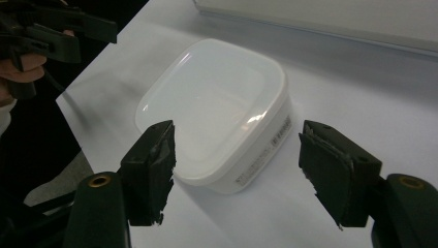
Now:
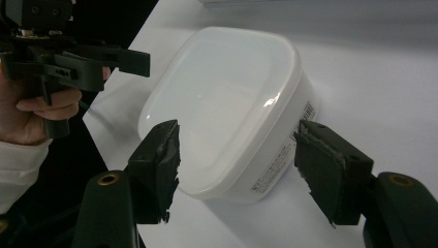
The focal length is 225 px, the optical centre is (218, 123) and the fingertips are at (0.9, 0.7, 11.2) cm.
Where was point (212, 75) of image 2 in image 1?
[210, 83]
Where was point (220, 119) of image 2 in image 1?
[215, 121]
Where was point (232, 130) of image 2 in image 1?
[226, 132]
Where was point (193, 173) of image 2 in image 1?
[185, 162]
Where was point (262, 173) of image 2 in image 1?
[246, 169]
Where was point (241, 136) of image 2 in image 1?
[234, 137]
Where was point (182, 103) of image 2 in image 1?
[179, 102]
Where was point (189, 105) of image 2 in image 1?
[186, 105]
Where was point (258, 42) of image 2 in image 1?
[255, 62]
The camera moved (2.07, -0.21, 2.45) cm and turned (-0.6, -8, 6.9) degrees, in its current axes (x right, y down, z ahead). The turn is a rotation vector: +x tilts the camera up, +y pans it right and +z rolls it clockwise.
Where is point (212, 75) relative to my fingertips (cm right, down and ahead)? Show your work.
In image 1: (210, 83)
Lens distortion: small
Without the rotation = (210, 83) rotated by (0.6, 8, -6.9) degrees = (237, 80)
Shift in x = 237 − 212 = 25 px
Pixels from centre = 237 − 218 = 19 px
Depth = (focal length × move right − pixels from centre × move ahead) / shift = (225 × 2.07 − 19 × 2.45) / 25 = (465.75 − 46.55) / 25 = 419.2 / 25 = 16.8 cm
Right of the camera = (x − centre x) × depth / focal length = (212 − 218) × 16.8 / 225 = -0.4 cm
Down from the camera = (y − centre y) × depth / focal length = (75 − 123) × 16.8 / 225 = -3.6 cm
From the fingertips = (right, down, depth) − fingertips = (-0.4, -3.6, 16.8) − (0.9, 0.7, 11.2) = (-1.3, -4.3, 5.6) cm
Would closing now pinch that exact spot? no
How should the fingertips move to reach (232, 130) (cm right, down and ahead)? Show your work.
In image 1: (226, 132)
Lens distortion: small
Without the rotation = (226, 132) rotated by (0.6, 8, -6.9) degrees = (259, 127)
Shift in x = 259 − 232 = 27 px
Pixels from centre = 259 − 218 = 41 px
Depth = (focal length × move right − pixels from centre × move ahead) / shift = (225 × 2.07 − 41 × 2.45) / 27 = (465.75 − 100.45) / 27 = 365.3 / 27 = 13.5 cm
Right of the camera = (x − centre x) × depth / focal length = (232 − 218) × 13.5 / 225 = 0.8 cm
Down from the camera = (y − centre y) × depth / focal length = (130 − 123) × 13.5 / 225 = 0.4 cm
From the fingertips = (right, down, depth) − fingertips = (0.8, 0.4, 13.5) − (0.9, 0.7, 11.2) = (-0.1, -0.3, 2.3) cm
Would closing now pinch that exact spot? no
